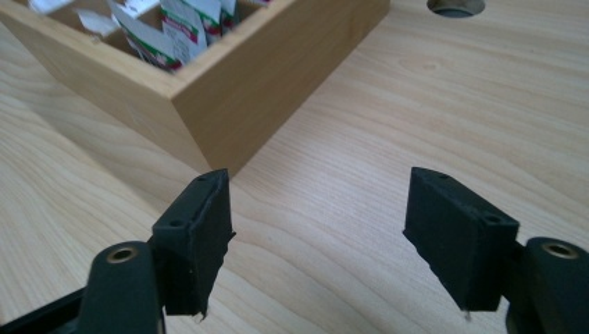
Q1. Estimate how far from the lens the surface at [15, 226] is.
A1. Roughly 194 mm

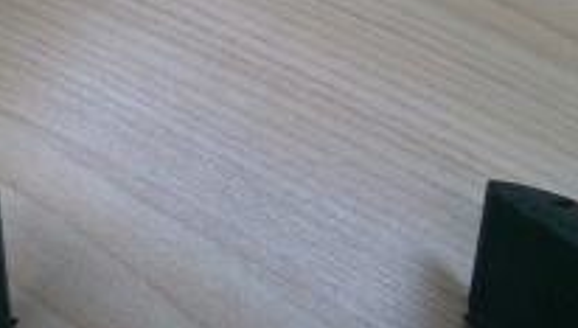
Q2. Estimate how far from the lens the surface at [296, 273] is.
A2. Roughly 106 mm

